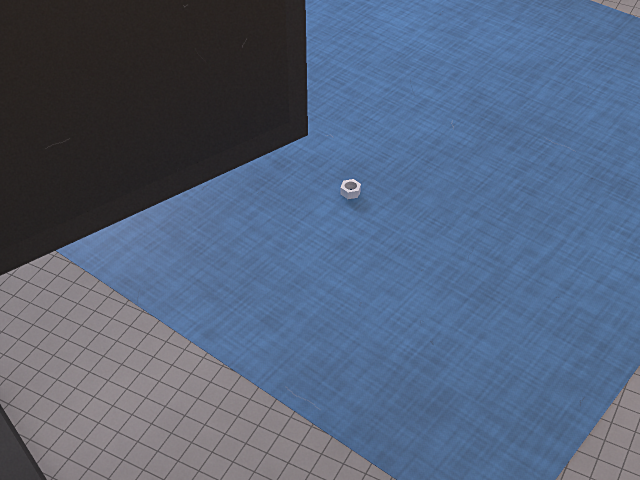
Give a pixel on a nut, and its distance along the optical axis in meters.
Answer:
[348,186], 0.520 meters

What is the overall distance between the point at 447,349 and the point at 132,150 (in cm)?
17.7

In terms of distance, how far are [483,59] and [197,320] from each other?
0.865ft

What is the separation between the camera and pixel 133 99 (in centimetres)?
33.0

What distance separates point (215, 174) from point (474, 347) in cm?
14.8

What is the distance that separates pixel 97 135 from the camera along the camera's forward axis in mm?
329

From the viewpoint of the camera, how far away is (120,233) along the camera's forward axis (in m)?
0.50

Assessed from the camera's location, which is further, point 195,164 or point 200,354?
point 200,354

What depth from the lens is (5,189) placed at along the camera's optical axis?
31.9cm

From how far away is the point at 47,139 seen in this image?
31.8 cm

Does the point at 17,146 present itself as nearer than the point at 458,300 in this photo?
Yes

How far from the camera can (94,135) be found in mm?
328

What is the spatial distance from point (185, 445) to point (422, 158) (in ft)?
0.71

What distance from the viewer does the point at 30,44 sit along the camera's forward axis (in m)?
0.29

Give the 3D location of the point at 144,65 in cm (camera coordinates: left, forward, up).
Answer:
(5.8, 32.4, 5.7)

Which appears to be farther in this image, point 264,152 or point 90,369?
point 90,369

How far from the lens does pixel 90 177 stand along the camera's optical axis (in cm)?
33.8

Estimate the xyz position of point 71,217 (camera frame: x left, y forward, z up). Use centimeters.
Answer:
(8.6, 34.3, 0.8)
